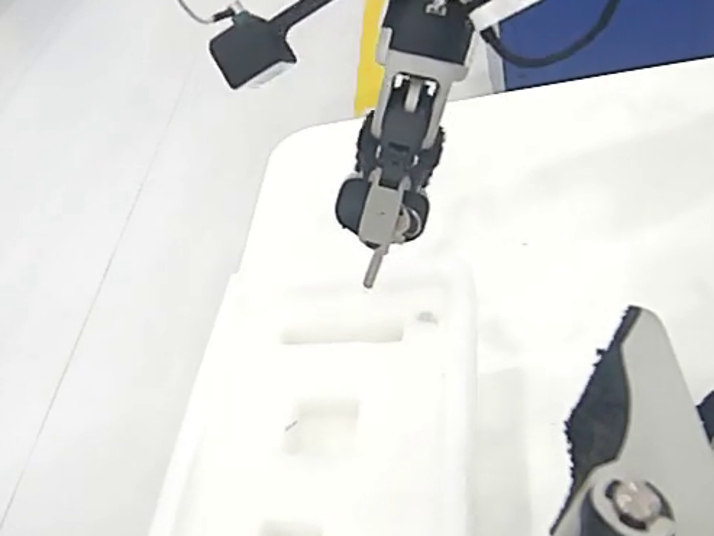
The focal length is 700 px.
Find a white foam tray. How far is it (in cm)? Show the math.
Location: (310, 533)
Endpoints: (167, 473), (468, 479)
Apparent size = sqrt((468 - 167)**2 + (479 - 473)**2) = 301 px
Physical size ~ 19.7 cm
Depth = focal length * physical size / apparent size = 700 * 19.7 / 301 = 45.8 cm
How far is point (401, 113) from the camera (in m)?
0.391
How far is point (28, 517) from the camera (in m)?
1.308
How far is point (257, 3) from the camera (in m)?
2.663
